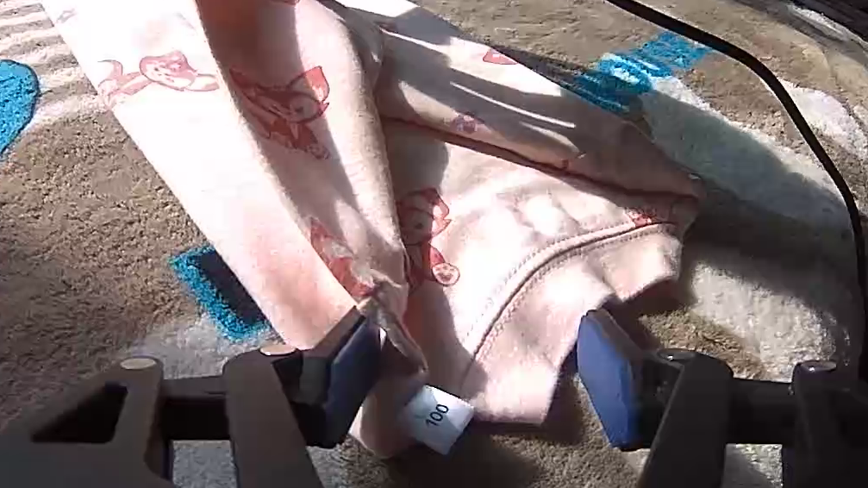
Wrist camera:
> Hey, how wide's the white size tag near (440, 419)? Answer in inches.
Just about 0.6 inches.
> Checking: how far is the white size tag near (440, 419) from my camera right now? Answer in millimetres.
Roughly 137 millimetres from the viewpoint.
